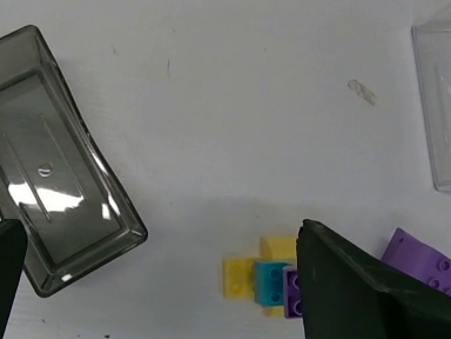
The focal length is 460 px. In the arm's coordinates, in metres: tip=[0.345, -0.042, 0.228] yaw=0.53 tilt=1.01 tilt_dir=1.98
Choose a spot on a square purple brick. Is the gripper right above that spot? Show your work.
Square purple brick: at (406, 253)
Where the gripper would land: (106, 234)
Offset right in the picture: about 0.233 m
Offset up in the picture: about -0.014 m
Picture right, in the arm's axes = (cos(yaw), sin(yaw)) = (cos(0.53), sin(0.53)) = (0.863, 0.506)
Picture up, in the arm's axes = (-sin(yaw), cos(yaw)) = (-0.506, 0.863)
Move = offset right * picture right + offset up * picture up = 0.233 * (0.863, 0.506) + (-0.014) * (-0.506, 0.863) = (0.208, 0.106) m
Goal = tip + move = (0.345, -0.042) + (0.208, 0.106) = (0.553, 0.064) m
Length of the move = sqrt(0.208^2 + 0.106^2) = 0.233 m
Lined up (within 0.02 m)? 0.233 >= 0.02, so no
